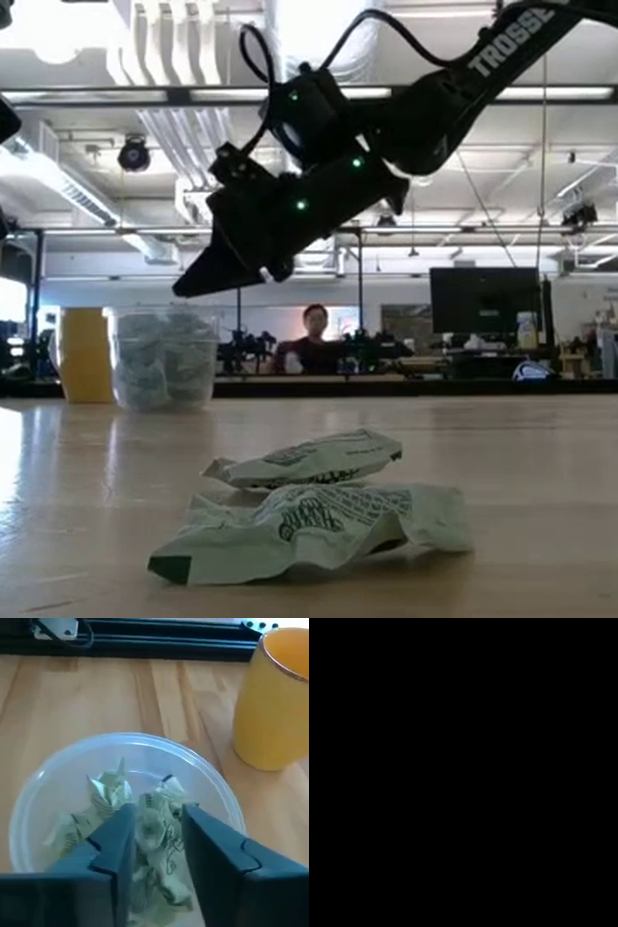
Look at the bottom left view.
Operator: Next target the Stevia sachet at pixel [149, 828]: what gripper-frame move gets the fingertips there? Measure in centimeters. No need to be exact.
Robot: left: 1 / down: 2 / forward: 2
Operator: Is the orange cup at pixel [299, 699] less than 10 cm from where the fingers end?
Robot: no
